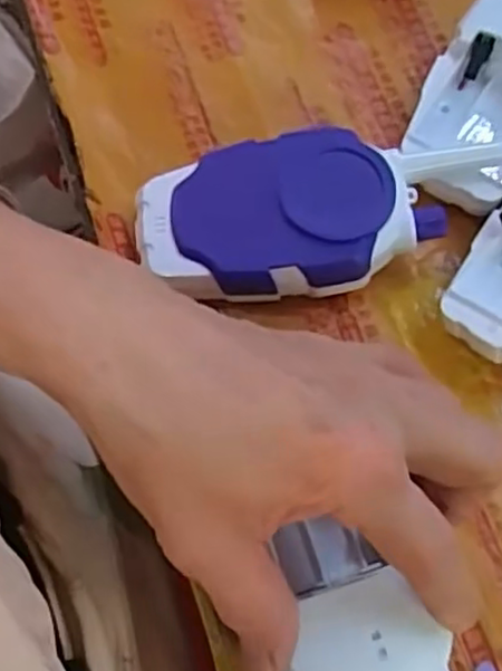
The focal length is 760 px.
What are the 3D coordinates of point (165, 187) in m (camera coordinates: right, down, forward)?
(-0.035, -0.060, 0.315)

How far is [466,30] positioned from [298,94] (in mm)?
80

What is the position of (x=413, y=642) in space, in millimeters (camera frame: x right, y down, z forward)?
(53, 100, 242)

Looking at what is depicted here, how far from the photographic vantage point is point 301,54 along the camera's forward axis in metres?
0.370

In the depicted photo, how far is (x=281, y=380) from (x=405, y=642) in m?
0.101

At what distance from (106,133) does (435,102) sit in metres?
0.148

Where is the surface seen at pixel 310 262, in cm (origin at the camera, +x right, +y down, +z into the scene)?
(2.3, -2.7, 29.1)

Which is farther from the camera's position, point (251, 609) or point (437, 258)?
point (437, 258)

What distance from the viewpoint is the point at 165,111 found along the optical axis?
357 mm

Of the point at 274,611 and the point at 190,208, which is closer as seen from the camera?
the point at 274,611

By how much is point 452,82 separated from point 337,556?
212mm

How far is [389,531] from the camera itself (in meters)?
0.211

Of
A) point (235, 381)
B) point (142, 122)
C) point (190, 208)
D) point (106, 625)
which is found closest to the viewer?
point (235, 381)

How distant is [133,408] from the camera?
20.7 centimetres

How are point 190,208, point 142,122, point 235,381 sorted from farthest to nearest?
point 142,122 > point 190,208 > point 235,381

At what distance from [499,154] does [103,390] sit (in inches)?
7.70

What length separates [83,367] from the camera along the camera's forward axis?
0.682 ft

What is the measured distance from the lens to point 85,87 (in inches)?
14.33

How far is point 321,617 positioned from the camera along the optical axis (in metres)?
0.243

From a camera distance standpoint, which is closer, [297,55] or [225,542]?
[225,542]

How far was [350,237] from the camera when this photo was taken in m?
0.291

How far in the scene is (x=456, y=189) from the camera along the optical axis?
0.320 meters

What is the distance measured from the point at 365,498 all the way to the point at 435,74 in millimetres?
211
